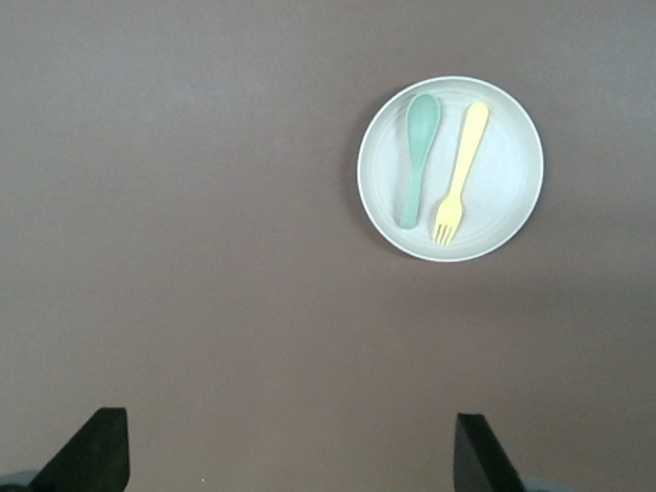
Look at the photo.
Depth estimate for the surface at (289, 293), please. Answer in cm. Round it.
65 cm
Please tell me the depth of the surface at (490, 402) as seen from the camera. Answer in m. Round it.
0.67 m
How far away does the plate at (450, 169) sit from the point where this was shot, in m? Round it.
0.62 m
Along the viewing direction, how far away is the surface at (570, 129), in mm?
606 mm
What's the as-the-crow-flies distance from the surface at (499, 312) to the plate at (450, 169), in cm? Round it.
18 cm
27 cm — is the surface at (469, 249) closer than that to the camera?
no
